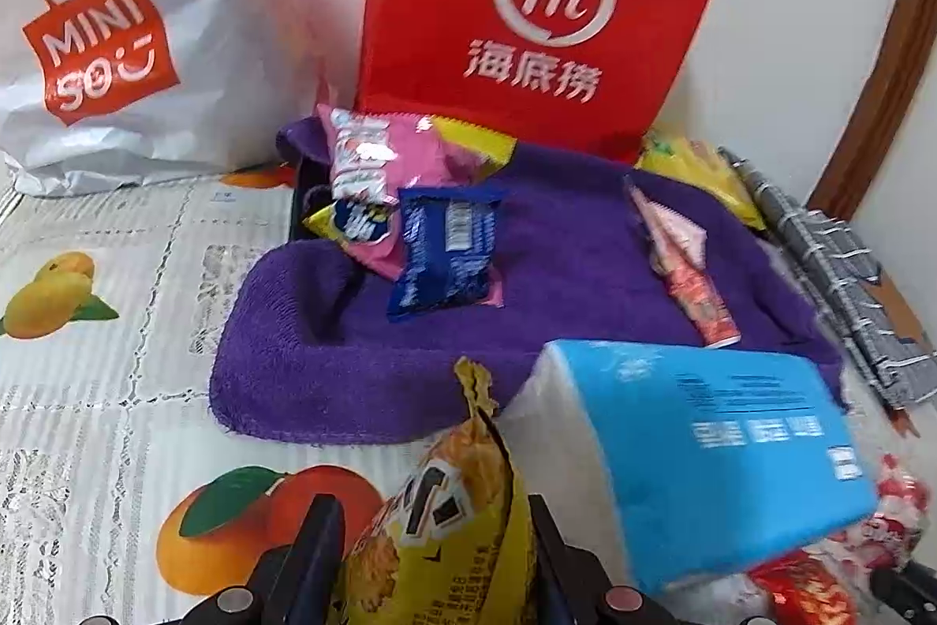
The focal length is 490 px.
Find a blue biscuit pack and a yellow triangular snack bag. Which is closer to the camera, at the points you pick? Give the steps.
Blue biscuit pack: pixel (449, 251), depth ≈ 20.5 cm
Yellow triangular snack bag: pixel (444, 593), depth ≈ 7.9 cm
Compare the depths: 7.9 < 20.5
Closer: yellow triangular snack bag
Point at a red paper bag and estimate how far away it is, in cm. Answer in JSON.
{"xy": [538, 1], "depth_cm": 23.4}
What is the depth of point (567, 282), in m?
0.263
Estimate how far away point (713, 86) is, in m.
0.401
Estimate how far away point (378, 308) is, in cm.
22.1
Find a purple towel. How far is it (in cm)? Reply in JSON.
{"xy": [561, 277], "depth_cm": 26.5}
